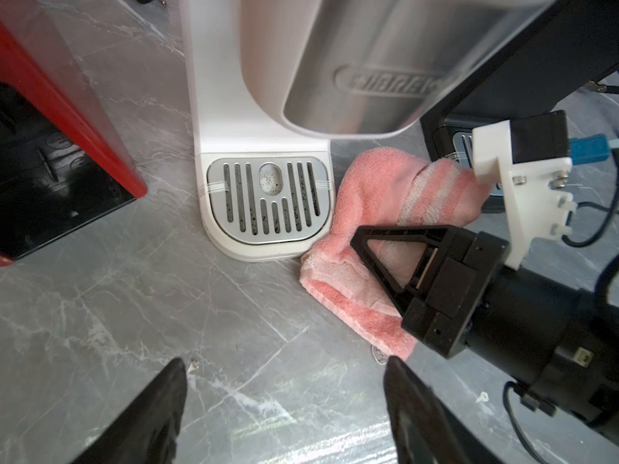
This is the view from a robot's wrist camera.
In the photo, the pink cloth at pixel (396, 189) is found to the right of the gripper.
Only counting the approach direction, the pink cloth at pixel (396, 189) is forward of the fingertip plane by 6 in.
